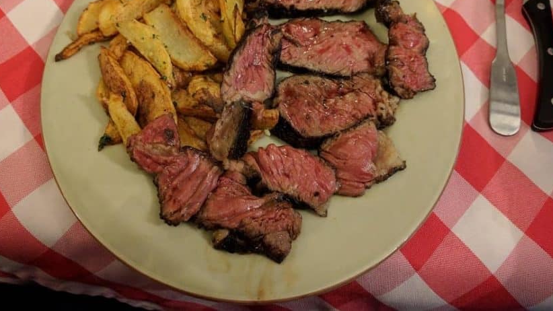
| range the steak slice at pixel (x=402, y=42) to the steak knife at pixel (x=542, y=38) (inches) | 5.4 |
